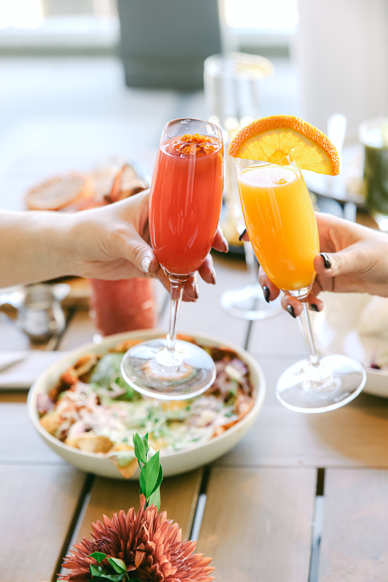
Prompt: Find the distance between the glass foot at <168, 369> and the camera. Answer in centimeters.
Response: Roughly 75.5 cm.

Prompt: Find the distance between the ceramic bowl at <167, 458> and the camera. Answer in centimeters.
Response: Roughly 72.9 cm.

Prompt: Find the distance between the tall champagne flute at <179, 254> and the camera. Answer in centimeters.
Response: Roughly 71.8 cm.

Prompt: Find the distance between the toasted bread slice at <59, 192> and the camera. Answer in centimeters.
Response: Roughly 114.4 cm.

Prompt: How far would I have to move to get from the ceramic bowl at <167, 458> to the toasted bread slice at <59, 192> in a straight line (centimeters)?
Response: They're about 50.3 cm apart.

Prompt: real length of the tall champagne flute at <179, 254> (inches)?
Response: That's around 8.2 in.

